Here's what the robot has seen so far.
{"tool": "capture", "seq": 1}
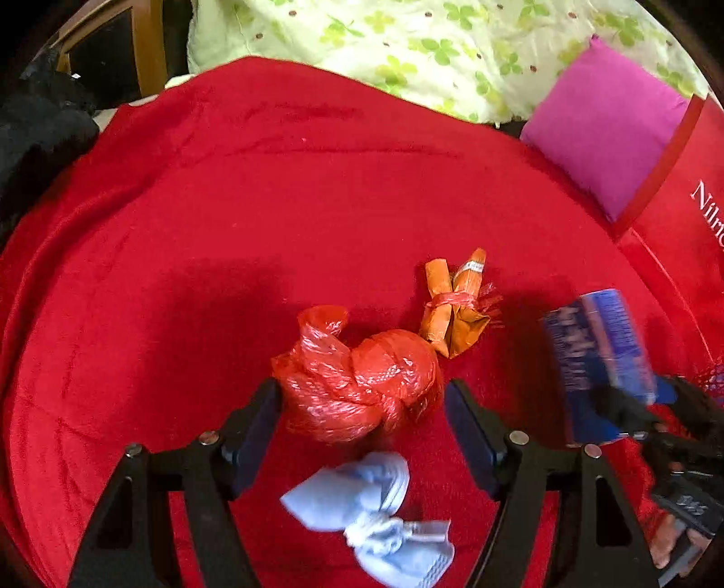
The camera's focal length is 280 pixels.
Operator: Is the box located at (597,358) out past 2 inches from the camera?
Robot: yes
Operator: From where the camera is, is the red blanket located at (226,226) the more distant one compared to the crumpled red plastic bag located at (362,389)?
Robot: yes
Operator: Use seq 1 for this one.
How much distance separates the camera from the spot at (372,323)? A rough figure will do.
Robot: 7 inches
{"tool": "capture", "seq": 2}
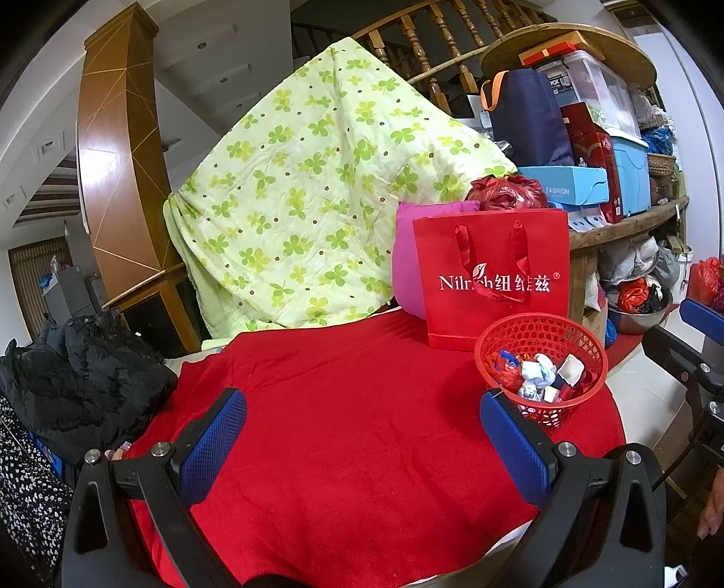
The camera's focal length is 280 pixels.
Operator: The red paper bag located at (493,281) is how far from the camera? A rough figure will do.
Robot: 22 inches
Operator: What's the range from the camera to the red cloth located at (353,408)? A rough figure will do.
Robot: 23 inches
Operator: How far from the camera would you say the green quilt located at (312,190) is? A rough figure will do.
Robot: 45 inches
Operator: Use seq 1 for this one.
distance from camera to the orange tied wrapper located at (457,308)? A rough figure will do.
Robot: 6 inches
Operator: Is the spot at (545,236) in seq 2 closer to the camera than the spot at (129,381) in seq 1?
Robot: no
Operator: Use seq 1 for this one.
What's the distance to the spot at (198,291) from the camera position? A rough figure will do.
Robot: 7 inches
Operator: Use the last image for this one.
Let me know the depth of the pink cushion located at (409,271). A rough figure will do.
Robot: 33 inches
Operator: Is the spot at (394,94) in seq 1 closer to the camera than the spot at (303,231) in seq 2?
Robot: yes
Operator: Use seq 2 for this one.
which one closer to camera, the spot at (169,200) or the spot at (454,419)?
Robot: the spot at (454,419)
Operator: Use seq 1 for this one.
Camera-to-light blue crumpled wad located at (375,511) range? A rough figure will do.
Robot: 4 inches
